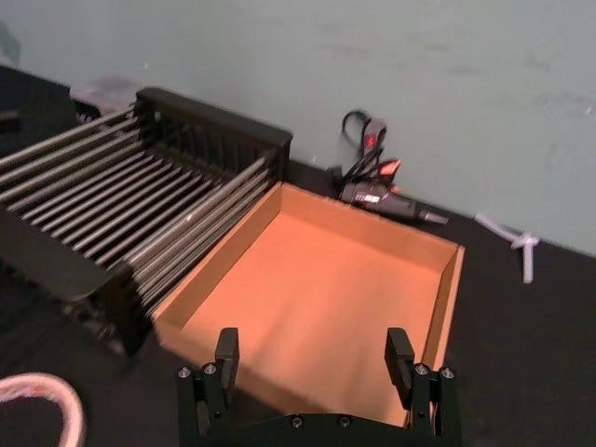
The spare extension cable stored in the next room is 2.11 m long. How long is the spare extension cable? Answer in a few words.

2.11 m long

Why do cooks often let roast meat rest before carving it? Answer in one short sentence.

Resting helps the meat keep its juices when it is cut.

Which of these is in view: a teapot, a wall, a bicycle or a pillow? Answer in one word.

Wall

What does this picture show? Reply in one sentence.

An empty open box sits on a dark surface beside a black rack with metal rods, with a black tool and cable behind it near a pale wall and black gripper jaws in the foreground.

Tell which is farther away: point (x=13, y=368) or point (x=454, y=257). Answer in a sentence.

Out of point (x=13, y=368) and point (x=454, y=257), the one further from the camera is point (x=454, y=257).

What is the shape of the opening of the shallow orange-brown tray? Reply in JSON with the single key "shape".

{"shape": "rectangular"}

